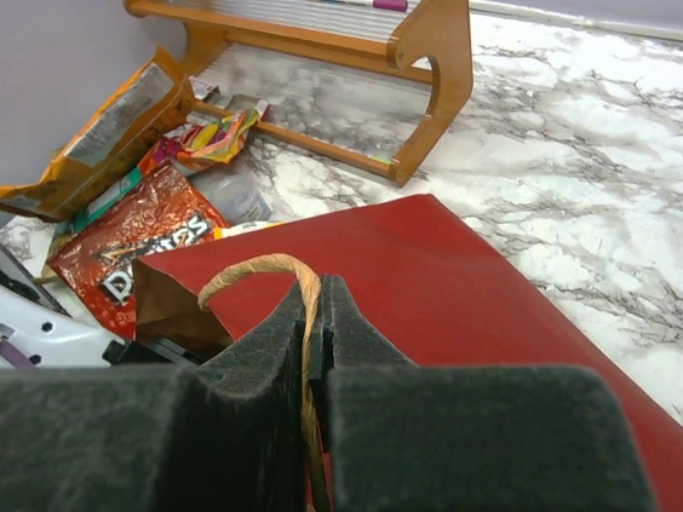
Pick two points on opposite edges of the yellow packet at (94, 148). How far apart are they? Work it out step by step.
True span ≈ 27.2 cm
Edge pixels: (13, 212), (187, 76)
Apparent span = √((187 - 13)² + (212 - 76)²) = 221 px
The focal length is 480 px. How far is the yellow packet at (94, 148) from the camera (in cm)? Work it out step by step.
Distance from the camera = focal length × true span / apparent span = 480 × 27.2 / 221 = 59.1 cm
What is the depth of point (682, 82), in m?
0.55
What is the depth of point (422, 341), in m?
0.25
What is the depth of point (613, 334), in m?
0.41
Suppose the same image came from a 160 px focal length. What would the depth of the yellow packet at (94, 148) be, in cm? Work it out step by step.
Distance from the camera = focal length × true span / apparent span = 160 × 27.2 / 221 = 19.7 cm
